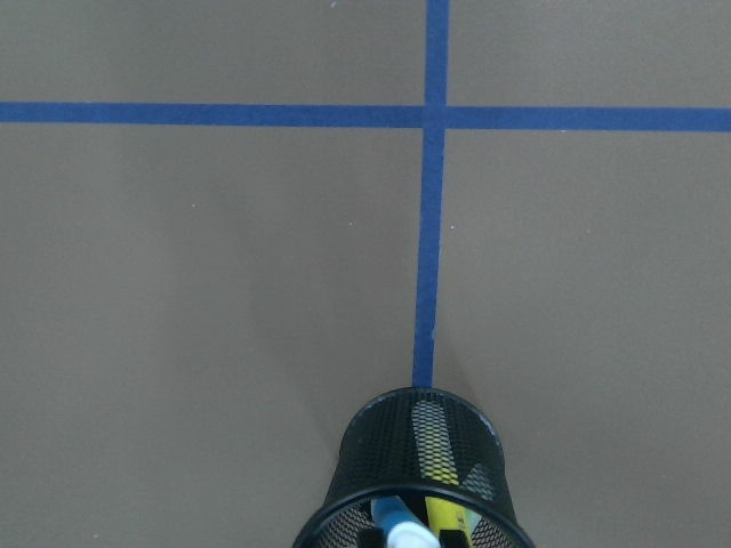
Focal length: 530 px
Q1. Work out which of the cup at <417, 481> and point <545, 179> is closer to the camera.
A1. That would be the cup at <417, 481>.

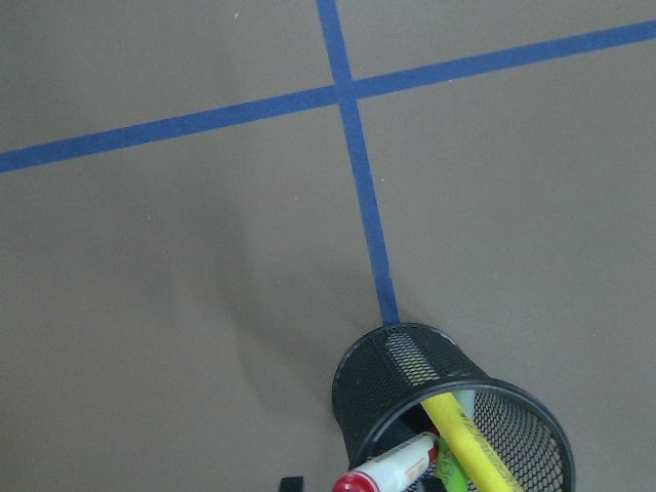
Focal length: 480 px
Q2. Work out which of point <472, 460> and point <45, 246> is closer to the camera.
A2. That would be point <472, 460>.

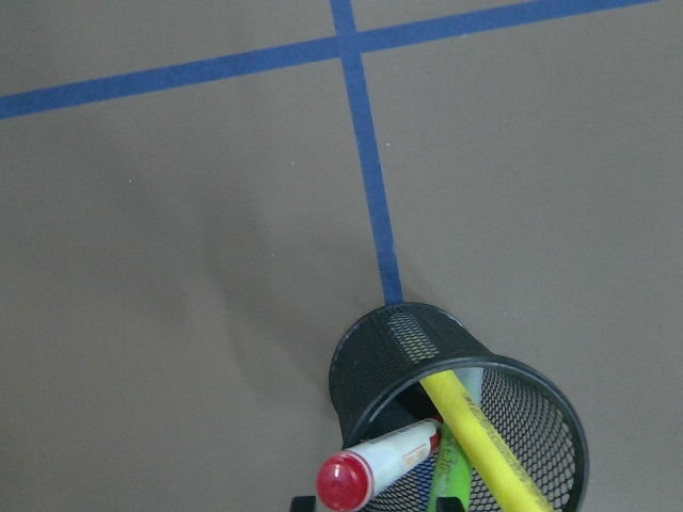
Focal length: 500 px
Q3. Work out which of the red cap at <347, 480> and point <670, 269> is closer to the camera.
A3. That would be the red cap at <347, 480>.

